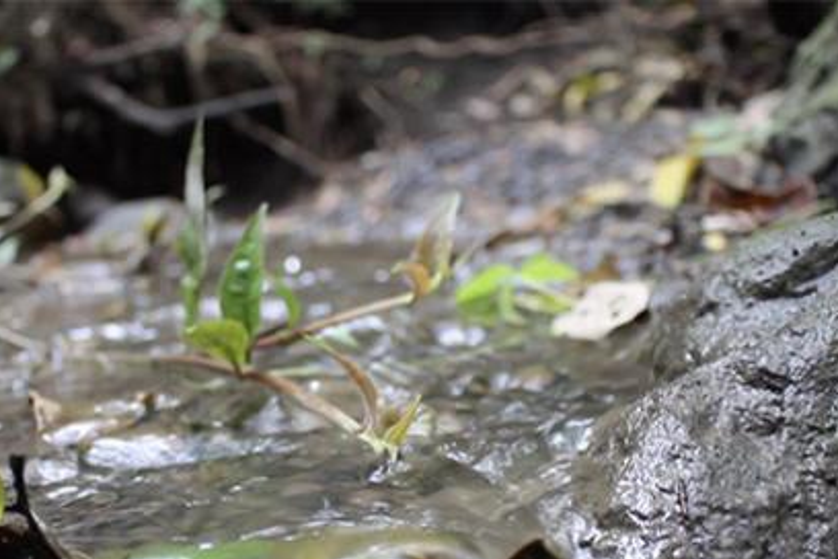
Prompt: Find the distance between the young plant stem near column 274, row 387 and the camera.
(a) 69 centimetres
(b) 47 centimetres
Response: (a)

Prompt: The point at column 736, row 286 is how far from the camera?
(a) 123 centimetres
(b) 430 centimetres
(c) 66 centimetres
(d) 230 centimetres
Response: (c)

Prompt: Depth of the green sprout in stream from the viewer?
(a) 10 centimetres
(b) 67 centimetres
(c) 19 centimetres
(d) 36 centimetres
Response: (b)

Prompt: Please determine whether the point at column 608, row 319 is closer to the camera than the point at column 804, row 523.
(a) No
(b) Yes
Response: (a)

Prompt: From the green sprout in stream near column 247, row 311, how far is the young plant stem near column 274, row 387? Round it.
Response: 4 centimetres

Prompt: Measure the point at column 804, row 523 to the point at column 736, row 286, straight line.
(a) 12 centimetres
(b) 17 centimetres
Response: (b)

Prompt: What's the depth to the point at column 617, row 319?
(a) 77 centimetres
(b) 52 centimetres
Response: (a)

